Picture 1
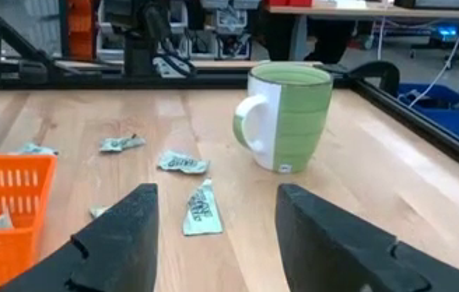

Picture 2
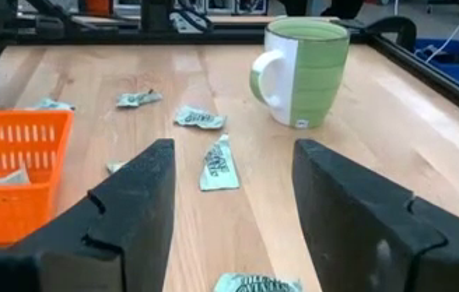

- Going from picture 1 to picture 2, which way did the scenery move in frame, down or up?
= up
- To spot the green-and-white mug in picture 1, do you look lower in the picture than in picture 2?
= yes
